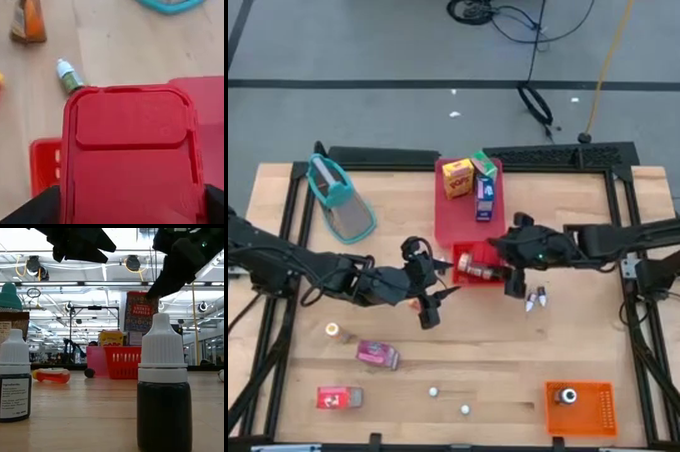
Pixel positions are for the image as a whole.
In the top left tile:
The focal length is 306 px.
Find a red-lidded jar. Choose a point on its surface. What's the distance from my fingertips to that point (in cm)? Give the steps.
Where the fingertips would meet: at (128, 197), depth ≈ 10.9 cm
Red-lidded jar: at (132, 174), depth ≈ 9.8 cm
Forward = object depth − fingertip depth = 9.8 − 10.9 = -1.1 cm
Right of the fingertips ≈ 0.0 cm
Down from the fingertips ≈ -0.9 cm
Straight-line distance = √(forward² + right² + down²) = √((-1.1)² + 0.0² + (-0.9)²) = 1.4 cm
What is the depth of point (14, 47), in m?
0.350
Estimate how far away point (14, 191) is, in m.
0.269
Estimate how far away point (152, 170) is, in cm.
9.8
